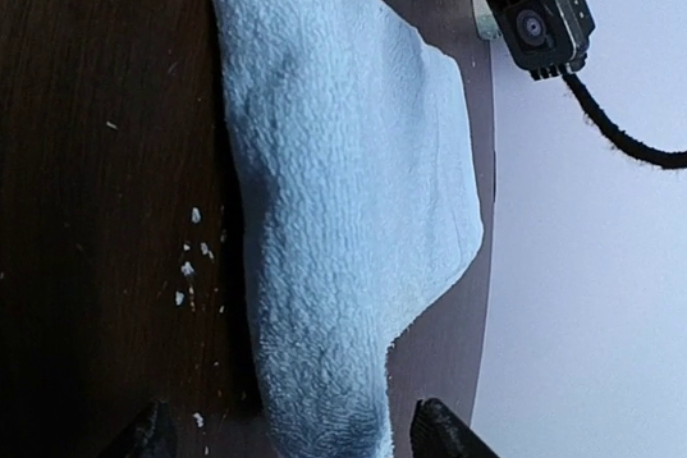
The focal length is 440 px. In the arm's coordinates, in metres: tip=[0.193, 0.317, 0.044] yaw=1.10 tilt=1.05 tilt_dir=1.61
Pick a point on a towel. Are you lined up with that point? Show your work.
Towel: at (349, 129)
Going straight down, the gripper lands at: (180, 385)
Gap right in the picture ≈ 0.022 m
Gap up in the picture ≈ 0.071 m
Picture right, in the arm's axes = (cos(yaw), sin(yaw)) = (cos(1.10), sin(1.10)) = (0.454, 0.891)
Picture up, in the arm's axes = (-sin(yaw), cos(yaw)) = (-0.891, 0.454)
Move = gap right × picture right + gap up × picture up = 0.022 × (0.454, 0.891) + 0.071 × (-0.891, 0.454) = (-0.053, 0.052) m
Goal = tip + move = (0.193, 0.317) + (-0.053, 0.052) = (0.140, 0.369) m
Distance to move = √((-0.053)² + 0.052²) = 0.074 m
Lined up (within 0.02 m)? 0.074 ≥ 0.02, so no
